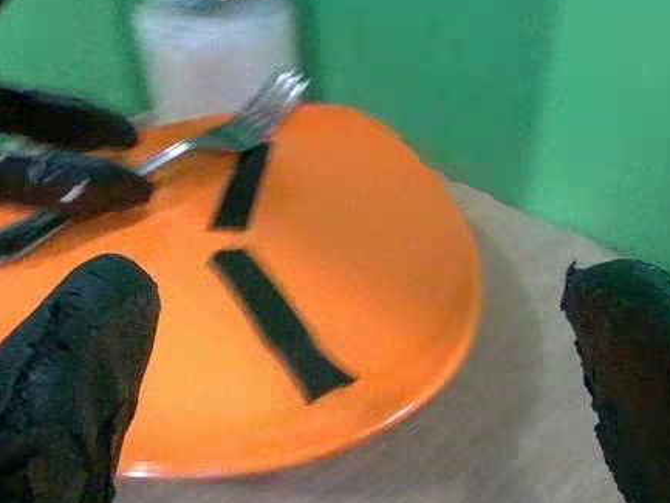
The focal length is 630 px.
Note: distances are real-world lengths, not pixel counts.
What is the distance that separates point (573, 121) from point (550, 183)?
40 millimetres

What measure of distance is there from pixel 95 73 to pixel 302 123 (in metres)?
0.21

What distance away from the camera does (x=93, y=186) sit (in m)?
0.26

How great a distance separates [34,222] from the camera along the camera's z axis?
0.26 m

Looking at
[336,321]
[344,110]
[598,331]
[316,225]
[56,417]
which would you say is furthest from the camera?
[344,110]

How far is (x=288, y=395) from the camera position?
199 millimetres

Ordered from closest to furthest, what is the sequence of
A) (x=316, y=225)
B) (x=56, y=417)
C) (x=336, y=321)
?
1. (x=56, y=417)
2. (x=336, y=321)
3. (x=316, y=225)

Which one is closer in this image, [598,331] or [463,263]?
[598,331]

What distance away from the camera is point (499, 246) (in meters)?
0.34

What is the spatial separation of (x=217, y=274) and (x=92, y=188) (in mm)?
67

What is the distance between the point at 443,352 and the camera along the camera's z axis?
7.94 inches

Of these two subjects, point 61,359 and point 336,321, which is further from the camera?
point 336,321

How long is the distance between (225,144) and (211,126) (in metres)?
0.02

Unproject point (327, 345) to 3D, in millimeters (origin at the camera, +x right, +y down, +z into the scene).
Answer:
(-3, 32, 216)

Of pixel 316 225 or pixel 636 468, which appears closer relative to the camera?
pixel 636 468

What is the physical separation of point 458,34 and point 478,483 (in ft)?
0.77

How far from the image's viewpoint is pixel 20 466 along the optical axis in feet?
0.20

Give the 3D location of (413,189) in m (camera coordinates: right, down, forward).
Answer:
(0.034, -0.027, 0.275)

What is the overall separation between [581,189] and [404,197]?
0.12 meters

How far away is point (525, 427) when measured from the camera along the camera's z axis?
24.9cm

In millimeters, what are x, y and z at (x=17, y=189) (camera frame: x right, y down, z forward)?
(-126, -25, 246)

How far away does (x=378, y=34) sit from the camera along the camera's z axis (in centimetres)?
38.9

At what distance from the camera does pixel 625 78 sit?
0.29 m
